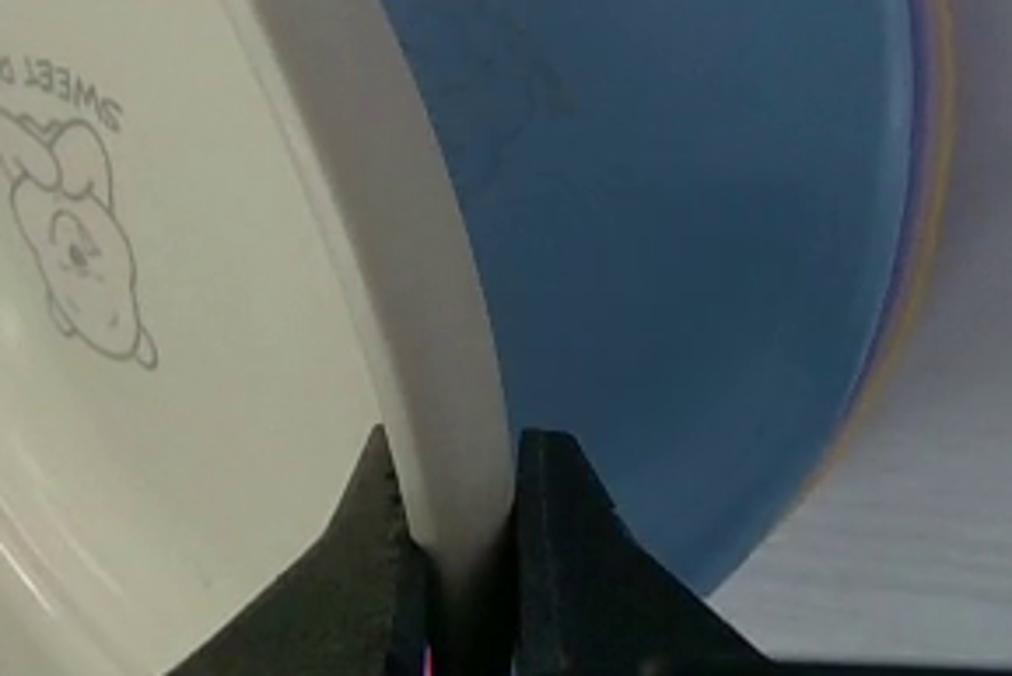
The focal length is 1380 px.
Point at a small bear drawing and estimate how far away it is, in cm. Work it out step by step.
Location: (54, 162)
Edges: (45, 128), (106, 354)
Apparent size = √((106 - 45)² + (354 - 128)²) = 234 px
Real size ≈ 3.3 cm
Depth = focal length × real size / apparent size = 1380 × 3.3 / 234 = 19.5 cm
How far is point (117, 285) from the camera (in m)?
0.186
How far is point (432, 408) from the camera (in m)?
0.109
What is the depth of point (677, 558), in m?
0.207
